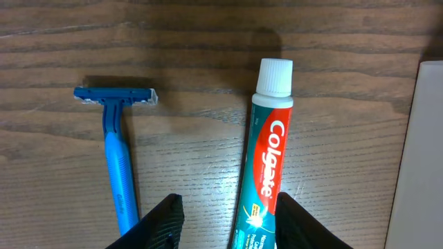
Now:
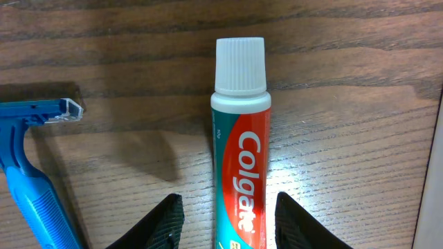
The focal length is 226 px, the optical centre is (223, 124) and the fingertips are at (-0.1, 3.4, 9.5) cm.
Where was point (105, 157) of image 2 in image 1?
[165, 135]
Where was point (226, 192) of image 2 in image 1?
[255, 164]
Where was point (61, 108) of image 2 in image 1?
[149, 95]
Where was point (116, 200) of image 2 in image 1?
[167, 169]
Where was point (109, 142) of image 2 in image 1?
[170, 124]
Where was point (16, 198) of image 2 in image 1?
[108, 156]
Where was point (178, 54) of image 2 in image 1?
[230, 66]
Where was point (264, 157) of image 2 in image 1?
[285, 140]
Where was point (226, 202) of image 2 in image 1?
[254, 172]
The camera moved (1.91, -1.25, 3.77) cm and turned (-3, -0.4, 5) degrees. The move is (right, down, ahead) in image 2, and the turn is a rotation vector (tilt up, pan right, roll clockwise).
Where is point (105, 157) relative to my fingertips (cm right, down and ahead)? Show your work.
Match in image 1: (165, 135)
Lens distortion: small
Without the rotation = (165, 135) rotated by (3, 0.4, -5) degrees = (167, 128)
Parallax in x = 167 - 105 = 62 px
Pixels from centre = 167 - 223 = -56 px
Depth = (focal length · move right - pixels from centre · move ahead) / parallax = (226 · 1.91 - (-56) · 3.77) / 62 = (431.66 - (-211.12)) / 62 = 642.78 / 62 = 10.4 cm
Right of the camera = (x - centre x) · depth / focal length = (105 - 223) · 10.4 / 226 = -5.4 cm
Down from the camera = (y - centre y) · depth / focal length = (157 - 124) · 10.4 / 226 = 1.5 cm
Offset = (right, down, depth) - fingertips = (-5.4, 1.5, 10.4) - (-0.1, 3.4, 9.5) = (-5.3, -1.9, 0.9) cm
Would closing now pinch that exact spot? no
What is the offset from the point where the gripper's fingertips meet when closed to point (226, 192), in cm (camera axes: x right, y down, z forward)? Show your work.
Match in image 1: (255, 164)
Lens distortion: small
Without the rotation = (255, 164) rotated by (3, 0.4, -5) degrees = (259, 149)
Parallax in y = 149 - 192 = -43 px
Pixels from centre = 149 - 124 = 25 px
Depth = (focal length · move down - pixels from centre · move ahead) / parallax = (226 · (-1.25) - 25 · 3.77) / (-43) = (-282.5 - 94.25) / (-43) = -376.75 / (-43) = 8.8 cm
Right of the camera = (x - centre x) · depth / focal length = (226 - 223) · 8.8 / 226 = 0.1 cm
Down from the camera = (y - centre y) · depth / focal length = (192 - 124) · 8.8 / 226 = 2.6 cm
Offset = (right, down, depth) - fingertips = (0.1, 2.6, 8.8) - (-0.1, 3.4, 9.5) = (0.2, -0.8, -0.7) cm
Would closing now pinch that exact spot? yes
